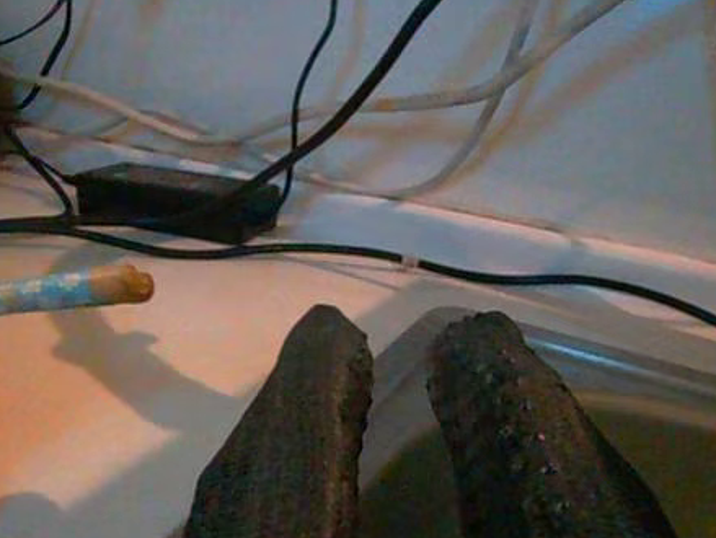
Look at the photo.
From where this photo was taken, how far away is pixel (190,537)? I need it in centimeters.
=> It's 6.3 centimeters away.
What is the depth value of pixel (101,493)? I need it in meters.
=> That's 0.200 meters.
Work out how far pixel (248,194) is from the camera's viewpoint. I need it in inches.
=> Somewhere near 16.4 inches.
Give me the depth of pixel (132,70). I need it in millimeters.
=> 489 millimeters from the camera.
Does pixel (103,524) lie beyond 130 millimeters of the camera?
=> yes
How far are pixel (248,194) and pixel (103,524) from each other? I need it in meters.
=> Roughly 0.259 meters.
